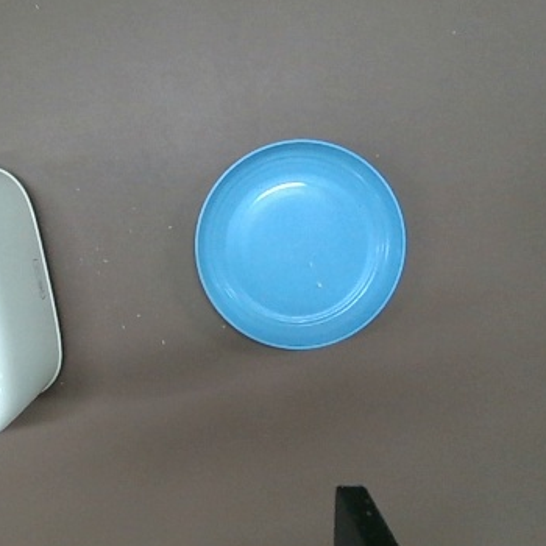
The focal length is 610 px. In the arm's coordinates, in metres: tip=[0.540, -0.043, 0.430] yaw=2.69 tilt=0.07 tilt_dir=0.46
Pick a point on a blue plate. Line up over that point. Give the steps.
Blue plate: at (301, 239)
Spot straight below the gripper: (205, 273)
Offset right in the picture: about 0.094 m
Offset up in the picture: about 0.029 m
Picture right, in the arm's axes = (cos(yaw), sin(yaw)) = (cos(2.69), sin(2.69)) = (-0.900, 0.436)
Picture up, in the arm's axes = (-sin(yaw), cos(yaw)) = (-0.436, -0.900)
Move = offset right * picture right + offset up * picture up = 0.094 * (-0.900, 0.436) + 0.029 * (-0.436, -0.900) = (-0.097, 0.015) m
Goal = tip + move = (0.540, -0.043) + (-0.097, 0.015) = (0.443, -0.028) m
Length of the move = sqrt((-0.097)^2 + 0.015^2) = 0.098 m
Lined up already (within 0.02 m)? 0.098 >= 0.02, so no
